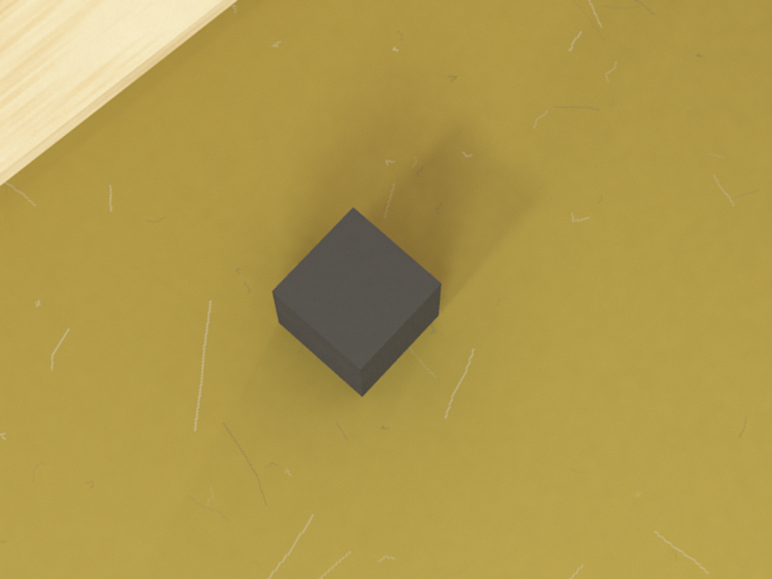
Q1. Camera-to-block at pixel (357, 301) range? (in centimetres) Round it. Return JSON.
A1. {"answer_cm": 43}

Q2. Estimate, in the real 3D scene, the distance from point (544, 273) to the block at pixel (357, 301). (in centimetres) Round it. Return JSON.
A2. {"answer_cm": 5}

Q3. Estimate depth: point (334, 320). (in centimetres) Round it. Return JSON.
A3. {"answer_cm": 43}

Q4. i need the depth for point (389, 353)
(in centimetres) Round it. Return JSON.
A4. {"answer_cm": 44}

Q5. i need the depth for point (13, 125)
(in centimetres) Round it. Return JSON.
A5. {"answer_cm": 47}

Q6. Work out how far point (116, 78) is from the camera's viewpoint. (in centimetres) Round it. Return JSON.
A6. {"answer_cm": 47}

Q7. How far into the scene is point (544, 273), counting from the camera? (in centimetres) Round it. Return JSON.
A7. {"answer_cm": 46}

